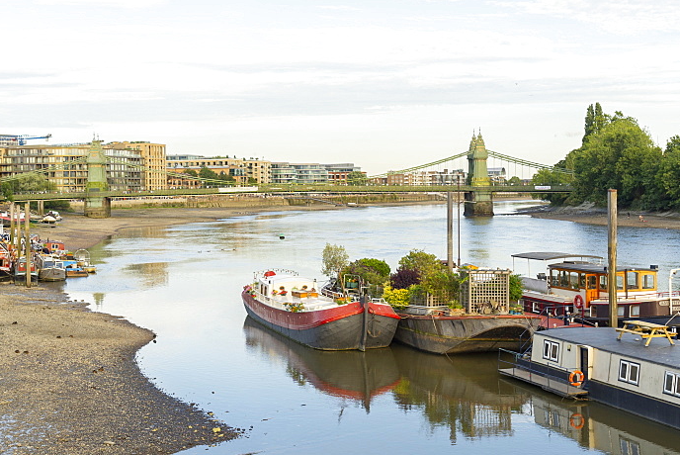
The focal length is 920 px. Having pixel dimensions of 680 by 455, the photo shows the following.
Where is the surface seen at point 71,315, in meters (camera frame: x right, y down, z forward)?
(-10.92, 3.56, 37.16)

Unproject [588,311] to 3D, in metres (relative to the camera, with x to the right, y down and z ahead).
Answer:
(8.77, 2.95, 32.83)

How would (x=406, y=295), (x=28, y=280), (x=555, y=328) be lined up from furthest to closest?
(x=28, y=280) > (x=406, y=295) > (x=555, y=328)

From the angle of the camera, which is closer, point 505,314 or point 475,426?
point 475,426

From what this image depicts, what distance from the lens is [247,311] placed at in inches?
1556

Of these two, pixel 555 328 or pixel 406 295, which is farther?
pixel 406 295

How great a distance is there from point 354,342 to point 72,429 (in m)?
13.8

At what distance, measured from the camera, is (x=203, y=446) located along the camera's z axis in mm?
19838

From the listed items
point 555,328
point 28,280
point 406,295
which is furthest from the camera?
point 28,280

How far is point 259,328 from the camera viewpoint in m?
36.9

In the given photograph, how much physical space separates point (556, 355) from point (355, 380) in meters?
6.09

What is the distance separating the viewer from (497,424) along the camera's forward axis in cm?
2370

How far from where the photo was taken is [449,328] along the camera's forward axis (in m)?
31.2

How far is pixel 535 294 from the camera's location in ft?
115

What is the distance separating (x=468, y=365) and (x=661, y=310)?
25.4 ft

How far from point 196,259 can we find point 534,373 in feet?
148

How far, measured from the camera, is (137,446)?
62.4ft

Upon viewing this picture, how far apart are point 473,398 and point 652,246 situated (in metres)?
57.5

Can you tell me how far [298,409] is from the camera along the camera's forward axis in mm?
24368

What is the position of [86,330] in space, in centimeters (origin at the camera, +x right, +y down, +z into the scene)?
(-921, 375, 3318)

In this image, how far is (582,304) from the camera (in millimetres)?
33076

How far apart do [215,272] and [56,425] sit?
39.5 m

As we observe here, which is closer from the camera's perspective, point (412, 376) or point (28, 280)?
point (412, 376)
